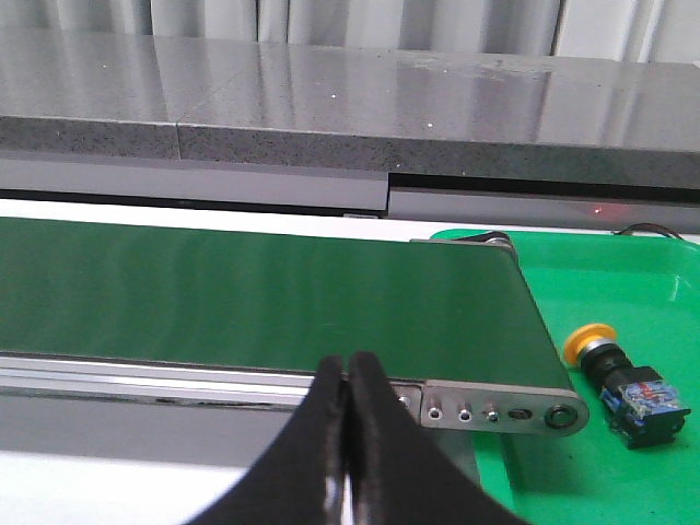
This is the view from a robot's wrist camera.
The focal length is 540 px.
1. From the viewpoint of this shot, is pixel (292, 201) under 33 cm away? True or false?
false
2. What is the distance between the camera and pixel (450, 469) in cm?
~7.2 cm
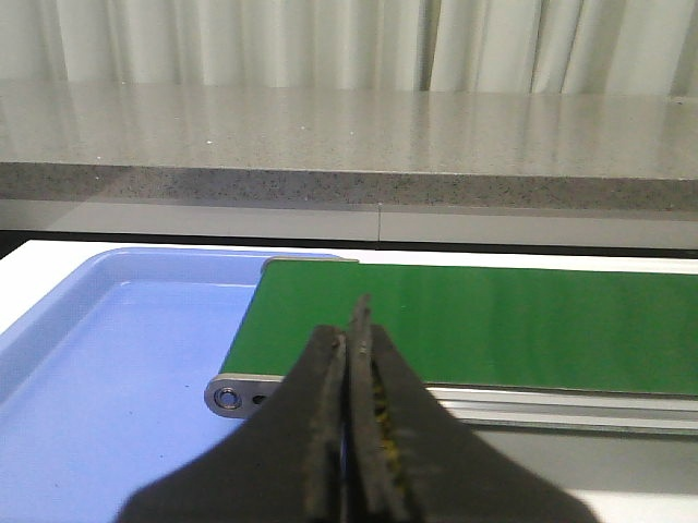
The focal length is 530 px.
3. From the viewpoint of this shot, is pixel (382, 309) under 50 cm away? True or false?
true
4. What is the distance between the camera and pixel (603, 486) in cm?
~31.5 cm
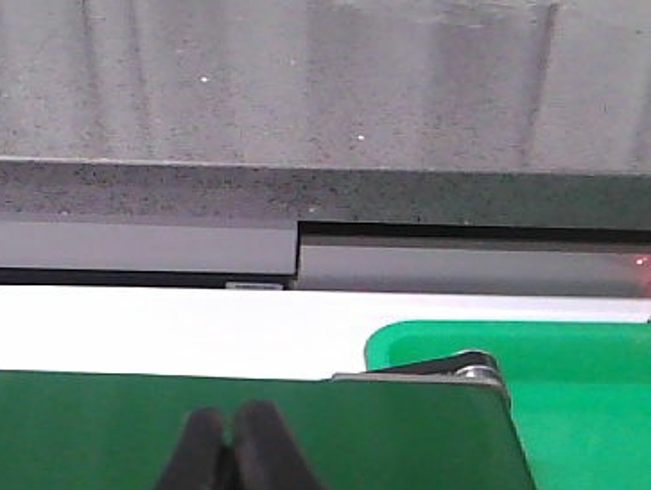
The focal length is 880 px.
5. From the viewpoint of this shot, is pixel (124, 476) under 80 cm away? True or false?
true
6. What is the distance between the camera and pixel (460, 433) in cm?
~38.3 cm
